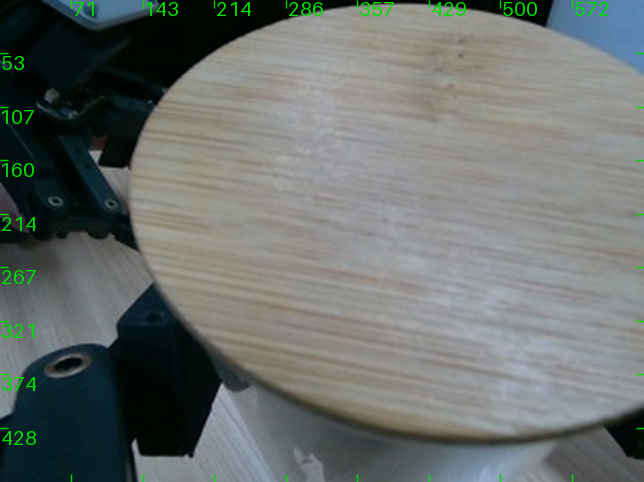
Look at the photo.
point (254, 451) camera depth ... 19.9 cm.
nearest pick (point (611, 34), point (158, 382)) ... Point (158, 382).
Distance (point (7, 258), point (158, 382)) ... 27.7 cm.
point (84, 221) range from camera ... 20.1 cm.
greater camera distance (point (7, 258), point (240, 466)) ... Point (7, 258).
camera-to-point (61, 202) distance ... 19.5 cm.
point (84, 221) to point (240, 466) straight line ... 12.3 cm.
